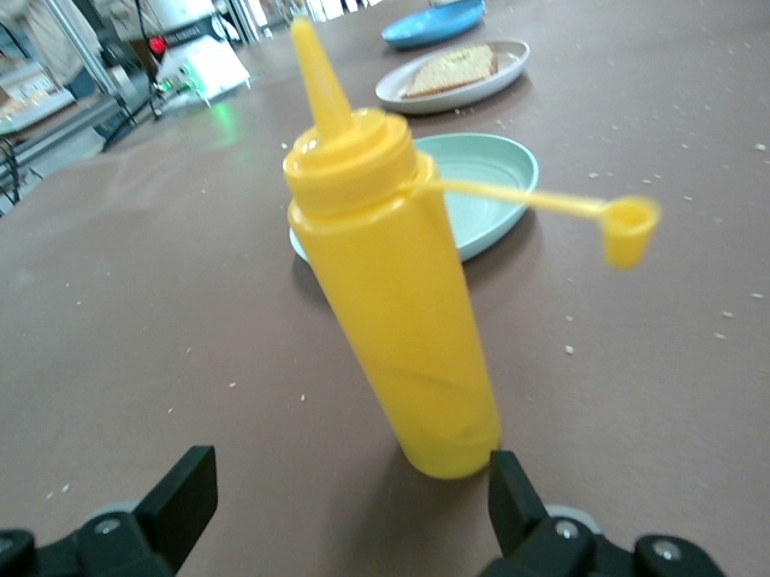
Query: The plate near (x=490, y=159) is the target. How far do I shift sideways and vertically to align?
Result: Slide 10.0cm to the right and 14.4cm up.
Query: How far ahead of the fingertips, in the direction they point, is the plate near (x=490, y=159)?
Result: That'd be 24.9cm.
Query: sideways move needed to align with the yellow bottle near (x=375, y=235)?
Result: Roughly 0.7cm to the right.
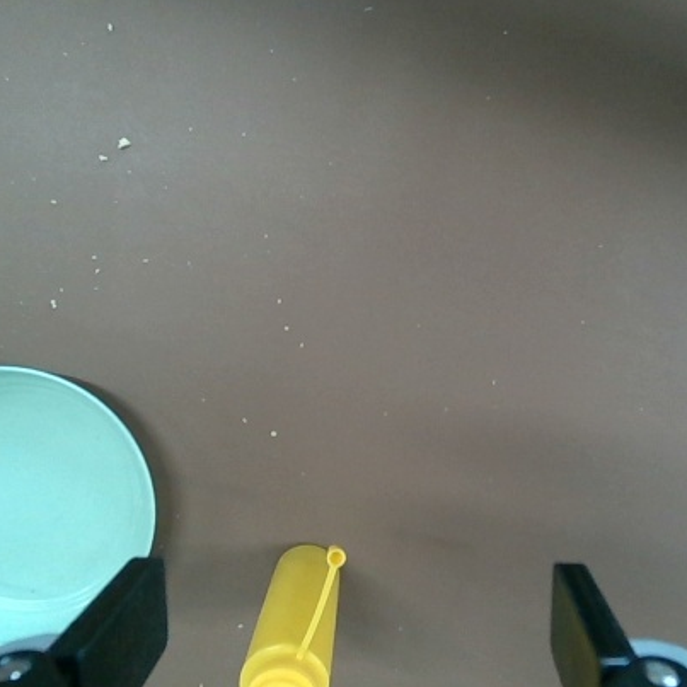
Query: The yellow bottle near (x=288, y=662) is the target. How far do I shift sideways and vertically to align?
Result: Slide 5.0cm to the left and 13.0cm down.
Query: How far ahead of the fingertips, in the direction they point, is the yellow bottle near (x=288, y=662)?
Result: That'd be 16.5cm.
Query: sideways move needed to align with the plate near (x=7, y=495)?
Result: Roughly 27.2cm to the left.
